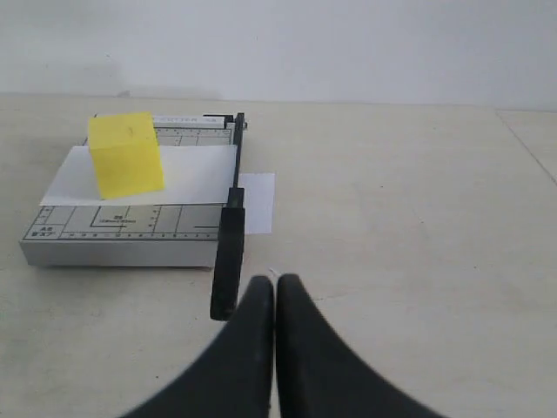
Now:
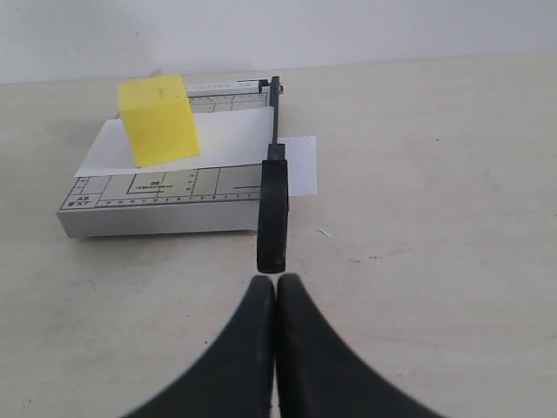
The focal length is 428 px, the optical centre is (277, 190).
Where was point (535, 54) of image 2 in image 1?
[477, 109]
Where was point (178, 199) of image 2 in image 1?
[140, 236]
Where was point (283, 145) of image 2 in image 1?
[242, 190]
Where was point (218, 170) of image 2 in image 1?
[180, 207]
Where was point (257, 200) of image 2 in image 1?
[215, 241]
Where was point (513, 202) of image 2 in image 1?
[441, 253]
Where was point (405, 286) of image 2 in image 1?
[341, 329]
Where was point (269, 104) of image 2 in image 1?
[232, 141]
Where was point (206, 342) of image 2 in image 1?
[158, 377]
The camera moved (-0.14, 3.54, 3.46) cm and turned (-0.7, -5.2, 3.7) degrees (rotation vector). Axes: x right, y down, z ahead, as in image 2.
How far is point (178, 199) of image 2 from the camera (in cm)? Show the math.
Match in image 1: (140, 236)
Lens distortion: small
Without the rotation = (140, 236) rotated by (0.7, 5.2, -3.7) degrees = (185, 237)
Shift in y = 237 - 199 = 38 px
Pixels from centre = 237 - 190 = 47 px
Depth = (focal length · move down - pixels from centre · move ahead) / shift = (428 · 3.54 - 47 · 3.46) / 38 = (1515.12 - 162.62) / 38 = 1352.5 / 38 = 35.6 cm
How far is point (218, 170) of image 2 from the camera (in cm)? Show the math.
Match in image 1: (180, 207)
Lens distortion: small
Without the rotation = (180, 207) rotated by (0.7, 5.2, -3.7) degrees = (221, 206)
Shift in y = 206 - 170 = 36 px
Pixels from centre = 206 - 190 = 16 px
Depth = (focal length · move down - pixels from centre · move ahead) / shift = (428 · 3.54 - 16 · 3.46) / 36 = (1515.12 - 55.36) / 36 = 1459.76 / 36 = 40.5 cm
